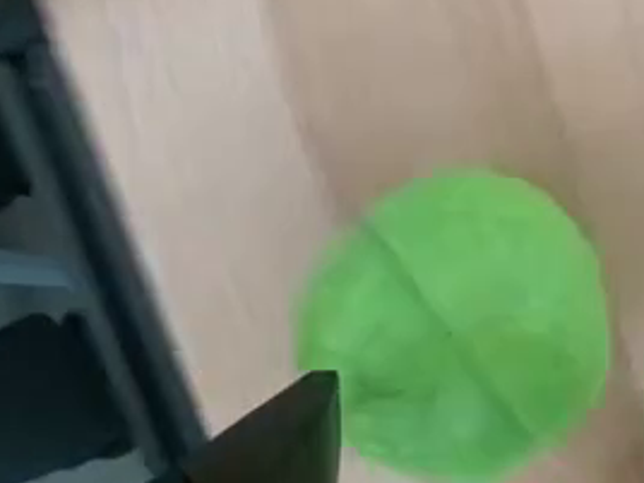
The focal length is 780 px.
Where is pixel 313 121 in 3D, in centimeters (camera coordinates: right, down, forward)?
(-0.1, -2.3, 14.9)

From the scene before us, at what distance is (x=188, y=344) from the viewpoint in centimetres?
17.0

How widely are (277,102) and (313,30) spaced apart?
0.015 metres

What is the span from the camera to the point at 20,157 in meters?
0.178

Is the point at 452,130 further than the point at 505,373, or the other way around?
the point at 452,130

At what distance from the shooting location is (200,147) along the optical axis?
0.159 metres

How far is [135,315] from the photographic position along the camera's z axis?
17.4 cm

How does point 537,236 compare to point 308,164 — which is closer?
point 537,236

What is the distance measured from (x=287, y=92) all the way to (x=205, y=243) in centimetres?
3.6

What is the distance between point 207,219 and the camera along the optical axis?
16.2 centimetres

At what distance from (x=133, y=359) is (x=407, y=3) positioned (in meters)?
0.097

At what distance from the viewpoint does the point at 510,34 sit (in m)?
0.132

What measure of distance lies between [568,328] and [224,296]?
0.256 ft

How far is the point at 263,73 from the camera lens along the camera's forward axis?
150 millimetres

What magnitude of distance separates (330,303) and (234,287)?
5.0 cm

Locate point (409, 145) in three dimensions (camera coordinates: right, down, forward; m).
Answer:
(0.016, -0.018, 0.143)

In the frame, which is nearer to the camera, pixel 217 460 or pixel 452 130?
pixel 217 460

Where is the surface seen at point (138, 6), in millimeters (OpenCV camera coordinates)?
(-35, -45, 157)

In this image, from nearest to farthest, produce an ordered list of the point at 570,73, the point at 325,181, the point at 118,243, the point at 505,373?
the point at 505,373 → the point at 570,73 → the point at 325,181 → the point at 118,243

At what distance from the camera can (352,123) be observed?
0.479ft

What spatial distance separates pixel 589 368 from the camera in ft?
0.368

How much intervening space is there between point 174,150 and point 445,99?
0.056m

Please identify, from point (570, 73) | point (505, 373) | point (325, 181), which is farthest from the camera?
point (325, 181)
